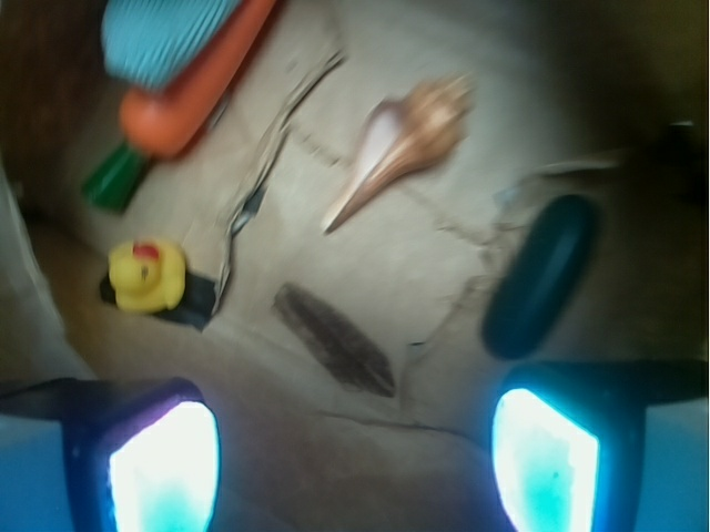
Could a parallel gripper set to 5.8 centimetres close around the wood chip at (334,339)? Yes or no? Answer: yes
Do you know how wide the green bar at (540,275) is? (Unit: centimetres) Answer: 2.6 centimetres
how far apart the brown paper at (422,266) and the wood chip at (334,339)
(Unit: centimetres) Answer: 5.1 centimetres
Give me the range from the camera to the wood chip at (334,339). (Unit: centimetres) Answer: 16.6 centimetres
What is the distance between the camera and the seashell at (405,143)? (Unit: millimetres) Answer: 140 millimetres
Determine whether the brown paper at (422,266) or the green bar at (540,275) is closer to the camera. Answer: the green bar
